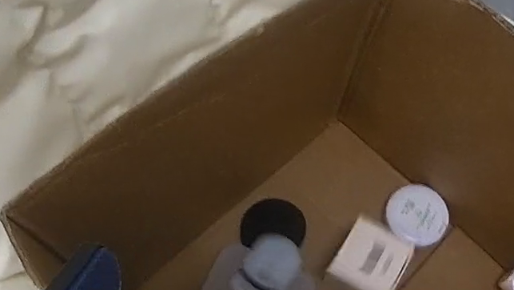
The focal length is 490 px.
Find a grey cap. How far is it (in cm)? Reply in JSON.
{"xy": [272, 263], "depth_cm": 35.0}
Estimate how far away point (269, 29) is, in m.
0.251
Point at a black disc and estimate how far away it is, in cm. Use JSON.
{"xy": [273, 221], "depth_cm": 40.6}
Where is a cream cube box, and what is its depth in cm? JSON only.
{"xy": [372, 259], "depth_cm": 36.4}
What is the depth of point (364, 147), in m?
0.459
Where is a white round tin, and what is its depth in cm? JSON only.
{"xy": [417, 215], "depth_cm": 41.0}
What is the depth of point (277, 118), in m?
0.349
